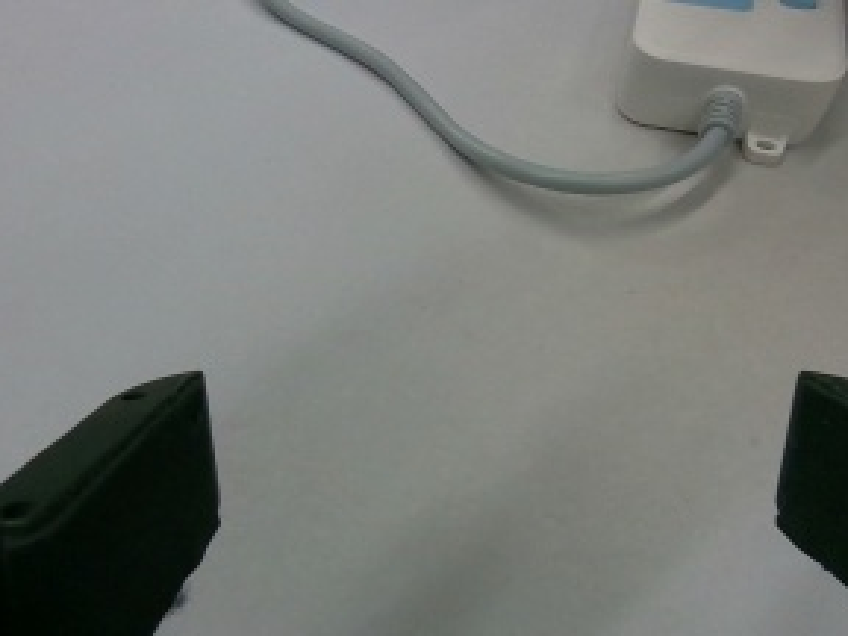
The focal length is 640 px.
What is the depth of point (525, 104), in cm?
24.7
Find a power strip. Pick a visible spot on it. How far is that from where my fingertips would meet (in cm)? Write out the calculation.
Where the fingertips would meet: at (502, 396), depth ≈ 11.4 cm
Power strip: at (761, 48), depth ≈ 21.5 cm
Forward = object depth - fingertip depth = 21.5 - 11.4 = 10.1 cm
Right of the fingertips ≈ 9.7 cm
Down from the fingertips ≈ -11.1 cm
Total distance = √(forward² + right² + down²) = √(10.1² + 9.7² + (-11.1)²) = 17.9 cm
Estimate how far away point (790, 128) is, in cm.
21.9
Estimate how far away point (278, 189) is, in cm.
22.6
